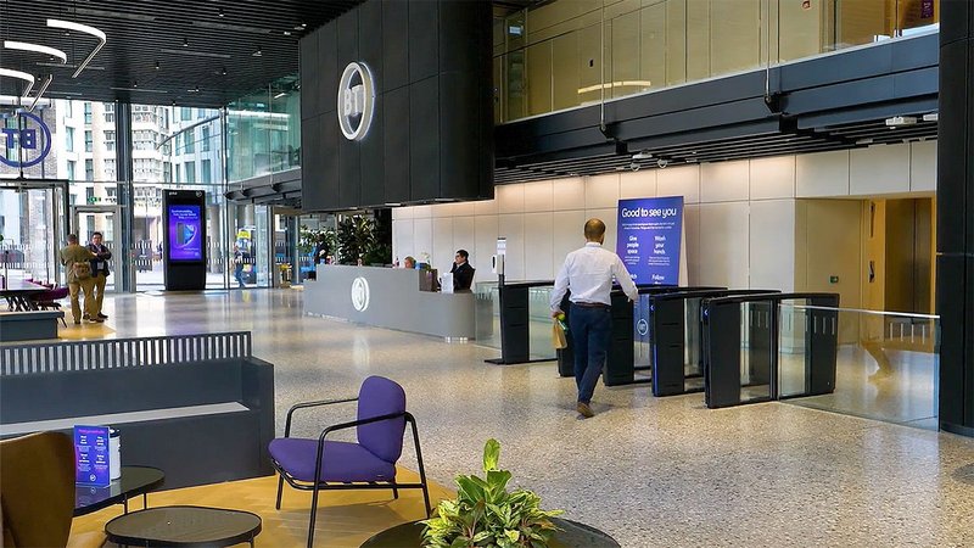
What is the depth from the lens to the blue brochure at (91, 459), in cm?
415.2
